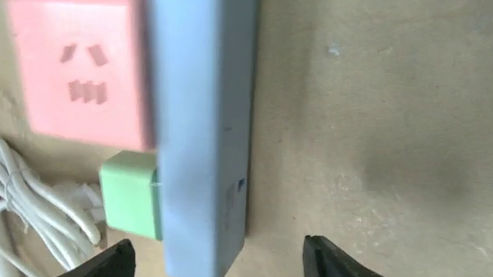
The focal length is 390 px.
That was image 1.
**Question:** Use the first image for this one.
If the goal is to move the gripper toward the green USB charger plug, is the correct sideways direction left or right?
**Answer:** left

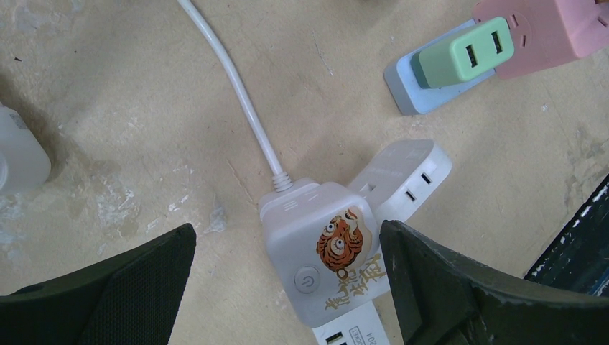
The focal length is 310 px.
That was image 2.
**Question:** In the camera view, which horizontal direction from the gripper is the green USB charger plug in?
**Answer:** right

